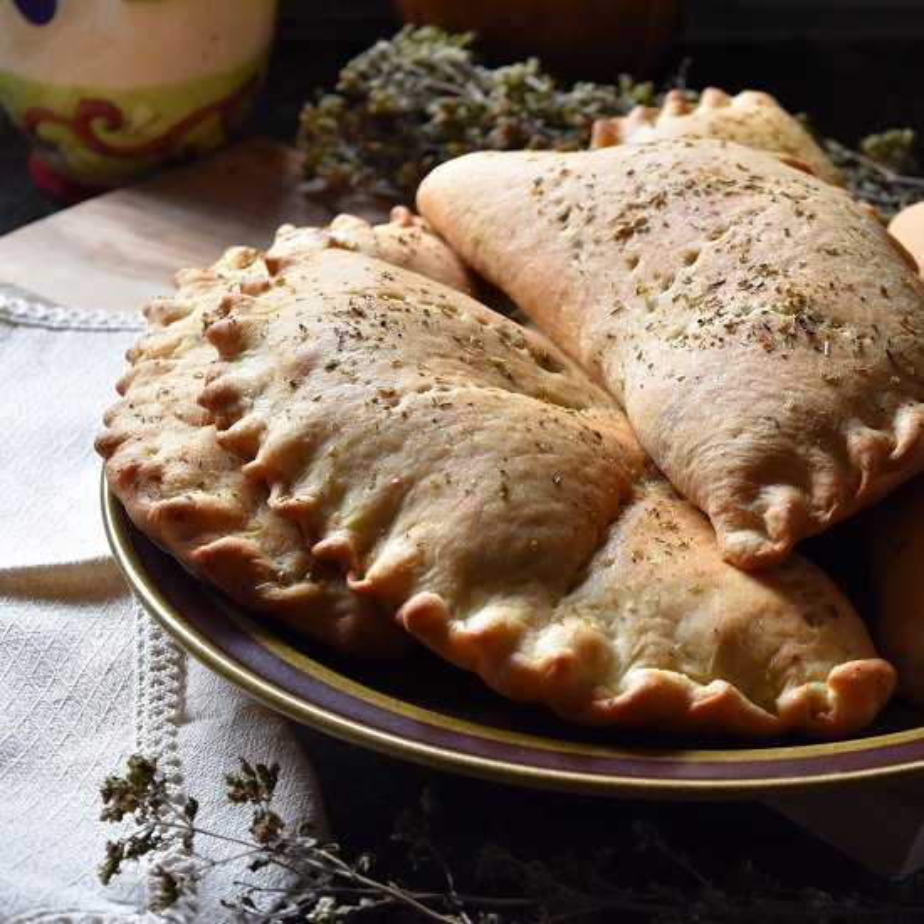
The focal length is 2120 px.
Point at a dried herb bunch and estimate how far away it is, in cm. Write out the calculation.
Pixel: (442, 110)
Opposite edges: (301, 126), (651, 86)
Size in the image = √((651 - 301)² + (126 - 86)²) = 352 px
Real size ≈ 12.8 cm
Depth = focal length × real size / size in the image = 2120 × 12.8 / 352 = 77.1 cm
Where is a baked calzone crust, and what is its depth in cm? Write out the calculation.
Pixel: (518, 513)
Opposite edges: (225, 316), (850, 729)
Size in the image = √((850 - 225)² + (729 - 316)²) = 749 px
Real size ≈ 17.1 cm
Depth = focal length × real size / size in the image = 2120 × 17.1 / 749 = 48.4 cm
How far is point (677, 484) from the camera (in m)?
0.503
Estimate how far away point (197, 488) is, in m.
0.503
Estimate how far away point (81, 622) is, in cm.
55.4
